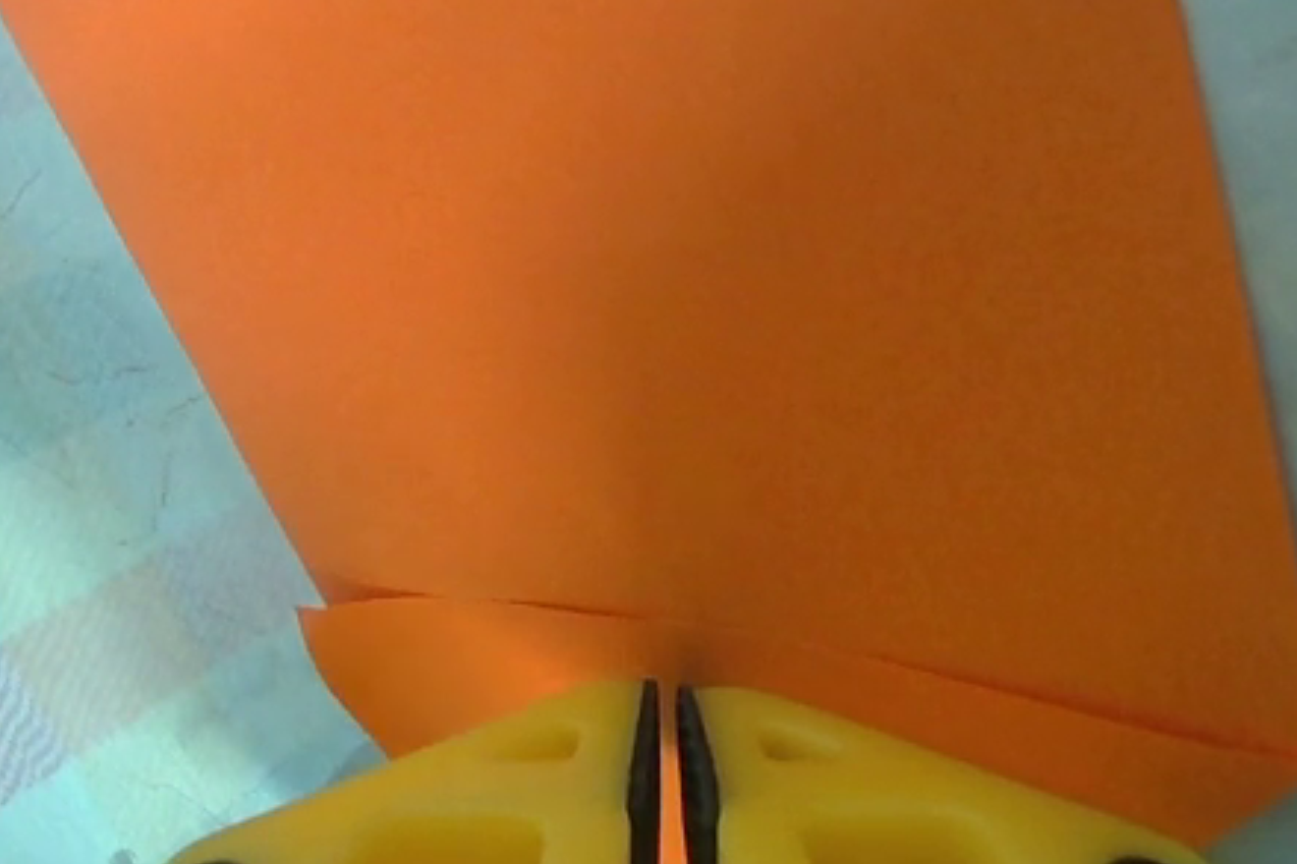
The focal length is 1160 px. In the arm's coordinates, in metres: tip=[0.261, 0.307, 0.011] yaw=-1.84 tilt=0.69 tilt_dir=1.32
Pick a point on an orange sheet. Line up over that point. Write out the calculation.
Orange sheet: at (614, 122)
Spot straight below the gripper: (716, 697)
Error right in the picture ≈ -0.008 m
Error up in the picture ≈ 0.049 m
Picture right, in the arm's axes = (cos(yaw), sin(yaw)) = (cos(-1.84), sin(-1.84)) = (-0.266, -0.964)
Picture up, in the arm's axes = (-sin(yaw), cos(yaw)) = (0.964, -0.266)
Move = error right · picture right + error up · picture up = -0.008 · (-0.266, -0.964) + 0.049 · (0.964, -0.266) = (0.049, -0.005) m
New position = tip + move = (0.261, 0.307) + (0.049, -0.005) = (0.310, 0.302) m
Length of the move = √(0.049² + (-0.005)²) = 0.049 m
Lined up to begin with (within 0.02 m)? 0.049 ≥ 0.02, so no
